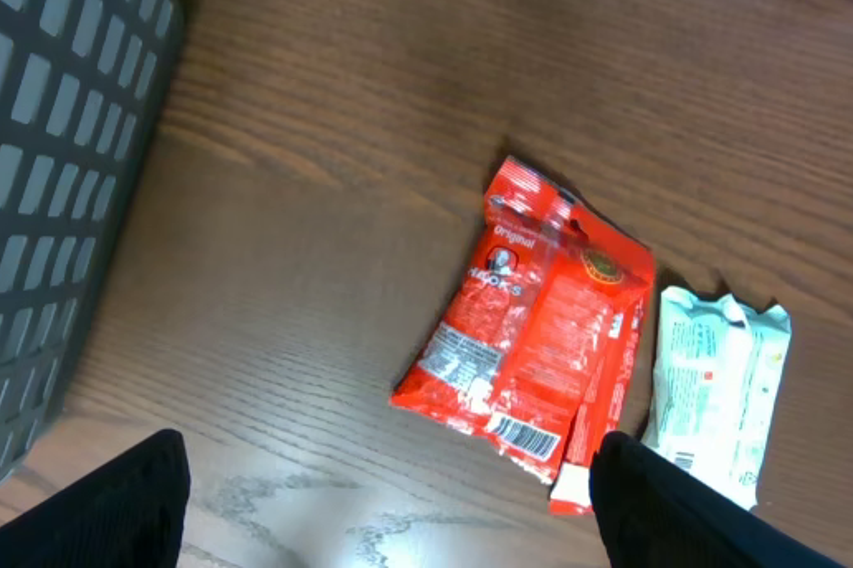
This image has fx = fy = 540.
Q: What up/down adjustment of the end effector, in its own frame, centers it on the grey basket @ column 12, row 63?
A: up by 5.6 cm
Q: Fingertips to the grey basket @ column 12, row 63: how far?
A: 19.5 cm
